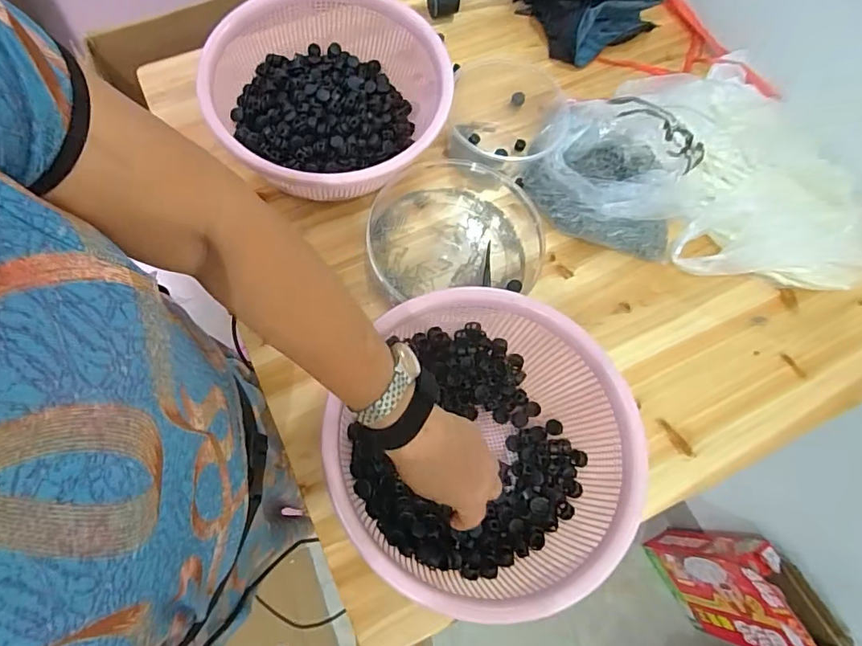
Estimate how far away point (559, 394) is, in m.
0.44
